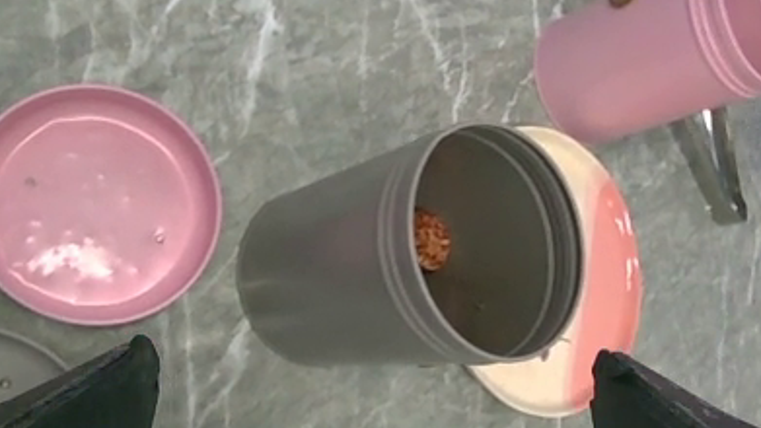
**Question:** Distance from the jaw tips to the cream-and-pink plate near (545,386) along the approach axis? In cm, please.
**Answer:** Around 20.4 centimeters to go.

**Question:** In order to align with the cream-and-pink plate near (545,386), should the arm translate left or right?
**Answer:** Easy: right.

